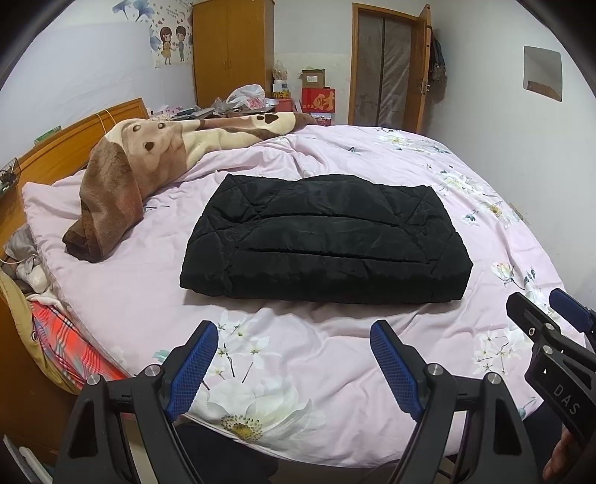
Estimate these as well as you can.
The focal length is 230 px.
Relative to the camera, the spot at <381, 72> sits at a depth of 2135 millimeters.
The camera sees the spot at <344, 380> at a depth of 287 millimeters.
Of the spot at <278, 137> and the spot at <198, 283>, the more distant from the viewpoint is the spot at <278, 137>.
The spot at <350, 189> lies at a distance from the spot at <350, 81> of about 2719 millimeters.
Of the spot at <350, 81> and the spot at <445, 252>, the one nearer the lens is the spot at <445, 252>.
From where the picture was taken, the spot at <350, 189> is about 425 millimeters away.
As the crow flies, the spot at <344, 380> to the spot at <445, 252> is 273 millimeters.
